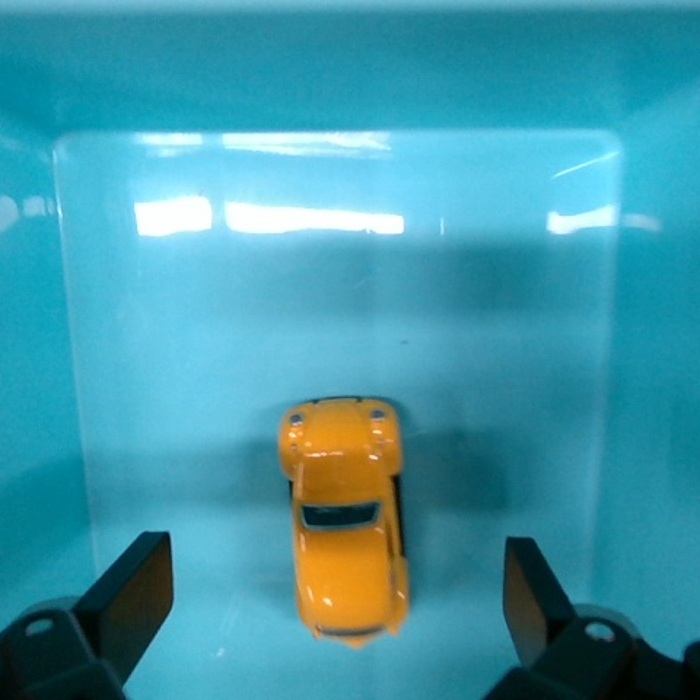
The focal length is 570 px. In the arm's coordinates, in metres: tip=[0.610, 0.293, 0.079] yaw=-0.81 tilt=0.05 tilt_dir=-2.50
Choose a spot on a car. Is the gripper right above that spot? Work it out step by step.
Car: pixel (346, 533)
Spot straight below the gripper: (348, 502)
Error right in the image: about -0.001 m
Error up in the image: about -0.010 m
Image right, in the arm's axes = (cos(yaw), sin(yaw)) = (cos(-0.81), sin(-0.81)) = (0.689, -0.724)
Image up, in the arm's axes = (-sin(yaw), cos(yaw)) = (0.724, 0.689)
Move = error right * image right + error up * image up = -0.001 * (0.689, -0.724) + (-0.010) * (0.724, 0.689) = (-0.008, -0.006) m
Goal = tip + move = (0.610, 0.293) + (-0.008, -0.006) = (0.602, 0.287) m
Distance to move = sqrt((-0.008)^2 + (-0.006)^2) = 0.010 m
Lined up (within 0.02 m)? 0.010 < 0.02, so yes
